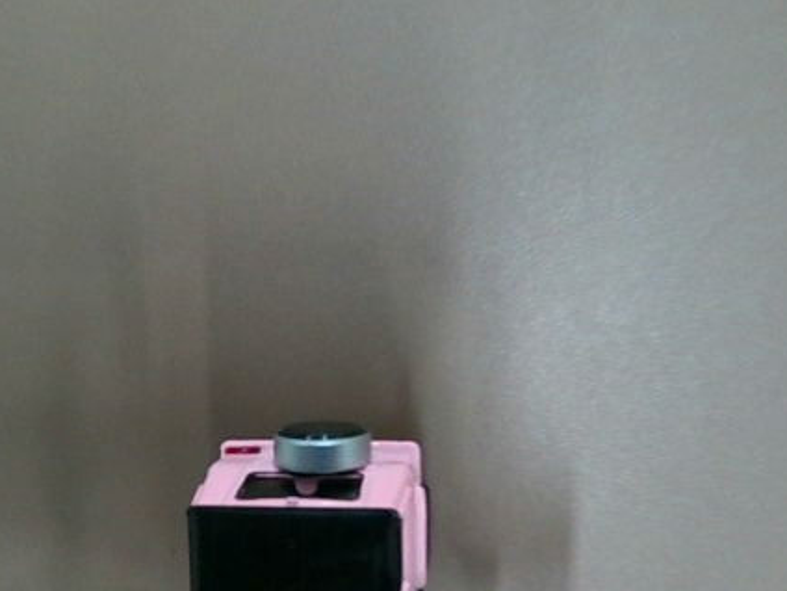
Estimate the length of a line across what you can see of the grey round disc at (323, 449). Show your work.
Real size ≈ 2.0 cm
Edges: (273, 449), (370, 449)
Apparent size = 370 - 273 = 97 px
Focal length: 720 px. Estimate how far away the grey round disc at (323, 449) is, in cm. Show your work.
Distance = focal length × real size / apparent size = 720 × 2.0 / 97 = 14.8 cm
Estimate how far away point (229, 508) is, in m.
0.137
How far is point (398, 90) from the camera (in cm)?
17.6
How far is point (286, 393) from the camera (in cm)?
18.6
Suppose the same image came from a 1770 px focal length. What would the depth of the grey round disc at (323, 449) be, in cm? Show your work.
Distance = focal length × real size / apparent size = 1770 × 2.0 / 97 = 36.5 cm
